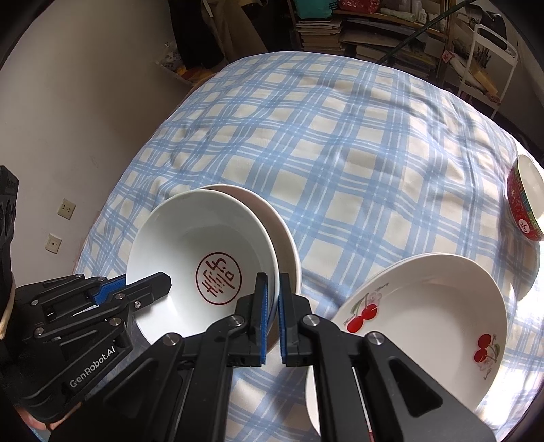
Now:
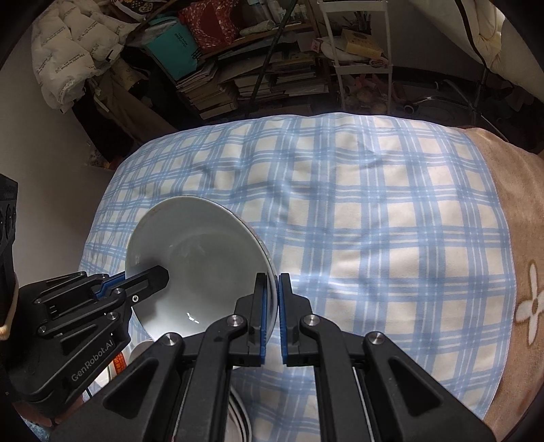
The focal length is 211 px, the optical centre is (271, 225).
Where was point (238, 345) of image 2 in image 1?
on the gripper
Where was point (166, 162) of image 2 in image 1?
[361, 72]
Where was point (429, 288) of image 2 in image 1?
out of view
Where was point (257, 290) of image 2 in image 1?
on the gripper
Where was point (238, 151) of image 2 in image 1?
[452, 108]
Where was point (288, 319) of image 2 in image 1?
on the gripper
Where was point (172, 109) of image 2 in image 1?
[276, 45]
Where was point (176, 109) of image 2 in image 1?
[280, 46]
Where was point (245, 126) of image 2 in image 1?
[446, 92]
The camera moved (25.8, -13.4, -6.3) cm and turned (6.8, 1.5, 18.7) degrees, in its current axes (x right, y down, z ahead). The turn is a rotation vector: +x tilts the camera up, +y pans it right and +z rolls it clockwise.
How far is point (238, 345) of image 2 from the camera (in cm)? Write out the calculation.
Match in image 1: it moves with the camera, so can't triangulate
Depth ≈ 6.8 cm
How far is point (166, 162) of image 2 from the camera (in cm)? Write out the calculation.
Match in image 1: (361, 72)
Lens distortion: too large to triangulate
Depth ≈ 35.0 cm
